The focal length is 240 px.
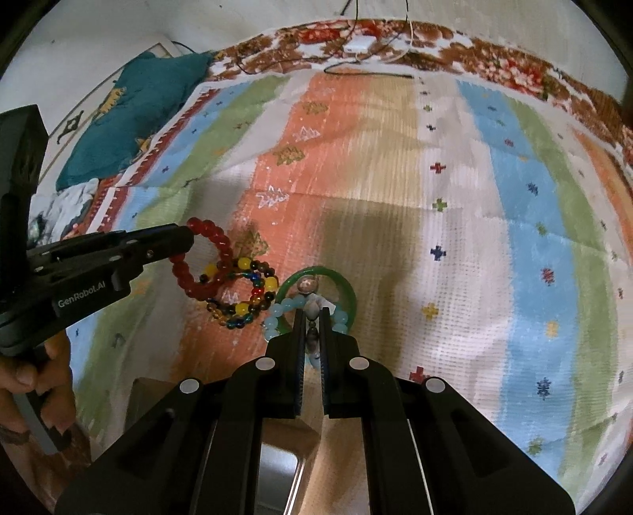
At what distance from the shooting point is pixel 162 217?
30.7cm

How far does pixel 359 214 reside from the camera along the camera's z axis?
0.812 ft

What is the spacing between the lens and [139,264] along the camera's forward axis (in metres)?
0.10

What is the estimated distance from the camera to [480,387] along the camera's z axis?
147 mm

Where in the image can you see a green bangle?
[317, 273]

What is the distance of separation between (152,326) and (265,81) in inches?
22.73

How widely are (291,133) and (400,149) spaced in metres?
0.17

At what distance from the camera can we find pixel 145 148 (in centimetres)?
44.4

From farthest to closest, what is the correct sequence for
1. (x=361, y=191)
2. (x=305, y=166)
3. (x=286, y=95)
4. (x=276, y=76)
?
(x=276, y=76), (x=286, y=95), (x=305, y=166), (x=361, y=191)

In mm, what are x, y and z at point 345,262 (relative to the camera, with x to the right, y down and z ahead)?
(28, 3, 227)

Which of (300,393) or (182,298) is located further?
(182,298)

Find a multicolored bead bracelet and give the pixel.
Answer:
(241,295)

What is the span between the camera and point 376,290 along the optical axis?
0.21m

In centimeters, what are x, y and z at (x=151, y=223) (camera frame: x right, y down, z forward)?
(-24.9, -5.5, 30.7)

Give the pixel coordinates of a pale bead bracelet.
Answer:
(313, 311)

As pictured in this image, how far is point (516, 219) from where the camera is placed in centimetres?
20.2

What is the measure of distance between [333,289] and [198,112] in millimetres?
569

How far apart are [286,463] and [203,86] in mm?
851

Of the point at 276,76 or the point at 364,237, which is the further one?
the point at 276,76

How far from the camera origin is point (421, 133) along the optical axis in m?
0.30
